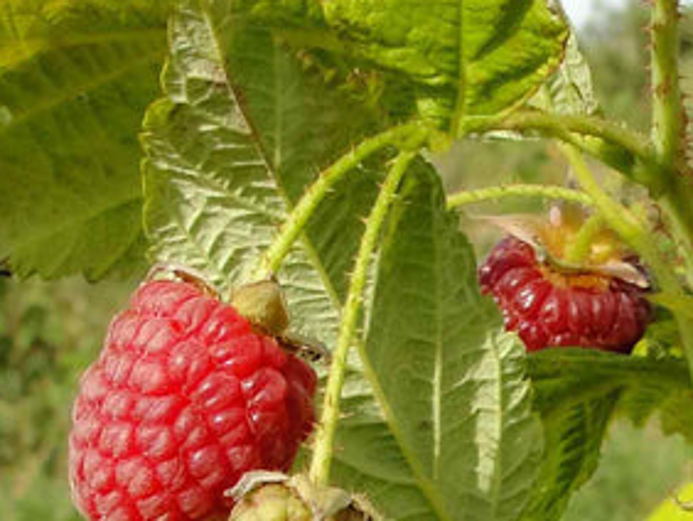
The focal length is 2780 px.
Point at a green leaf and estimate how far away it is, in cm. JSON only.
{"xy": [416, 310], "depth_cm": 24.1}
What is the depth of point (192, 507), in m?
0.218
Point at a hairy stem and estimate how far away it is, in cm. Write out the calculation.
Location: (355, 318)
Edge pixels: (315, 485), (404, 148)
Size in pixels = sqrt((404 - 315)^2 + (485 - 148)^2) = 349 px
True size: about 2.7 cm
Depth = focal length * true size / size in pixels = 2780 * 2.7 / 349 = 21.5 cm
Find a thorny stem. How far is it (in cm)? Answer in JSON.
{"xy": [677, 156], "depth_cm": 23.7}
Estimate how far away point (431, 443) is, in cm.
24.7
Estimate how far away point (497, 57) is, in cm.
21.8
